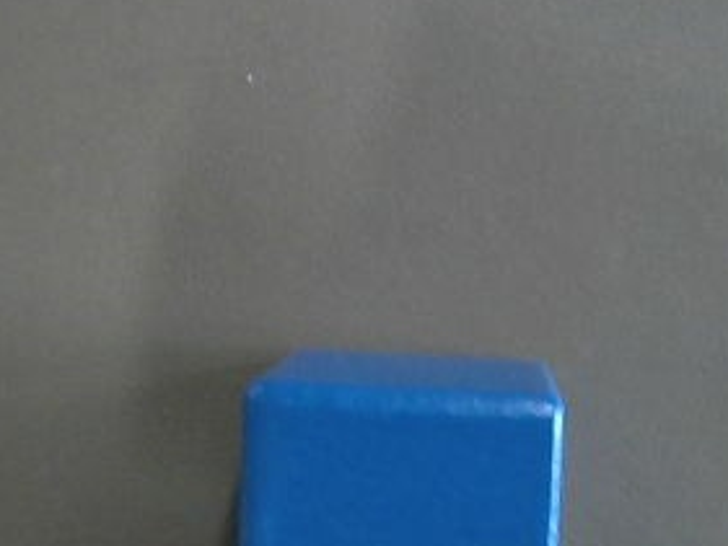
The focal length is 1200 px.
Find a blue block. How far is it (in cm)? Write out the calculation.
Position in the image: (400, 472)
Edge pixels: (241, 521), (559, 532)
Size in pixels = sqrt((559 - 241)^2 + (532 - 521)^2) = 318 px
Real size ≈ 5.0 cm
Depth = focal length * real size / size in pixels = 1200 * 5.0 / 318 = 18.9 cm
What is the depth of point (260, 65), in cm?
23.5
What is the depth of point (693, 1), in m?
0.23
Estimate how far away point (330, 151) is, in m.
0.23
